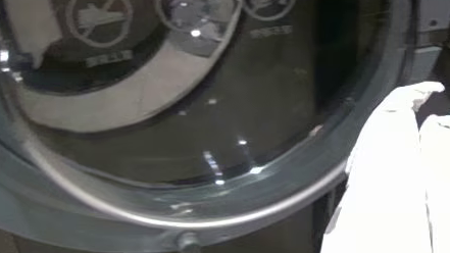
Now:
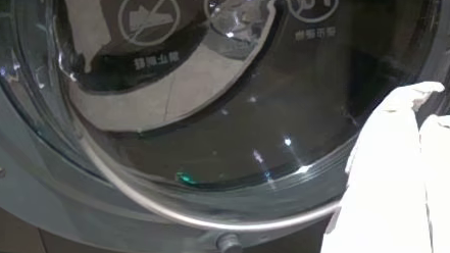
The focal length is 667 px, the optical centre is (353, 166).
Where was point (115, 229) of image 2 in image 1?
[71, 227]
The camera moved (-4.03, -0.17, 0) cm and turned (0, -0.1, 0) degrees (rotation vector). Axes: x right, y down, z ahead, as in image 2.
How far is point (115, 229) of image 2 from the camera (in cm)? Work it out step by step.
Match in image 1: (71, 227)
Lens distortion: small
Corrected for the turn = (71, 227) rotated by (0, 0.1, 0) degrees = (72, 227)
Shift in x = 72 - 115 = -43 px
Pixels from centre = 72 - 353 = -281 px
Depth = (focal length × move right - pixels from centre × move ahead) / shift = (667 × (-4.03) - (-281) × 0) / (-43) = (-2688.01 - 0) / (-43) = -2688.01 / (-43) = 62.5 cm
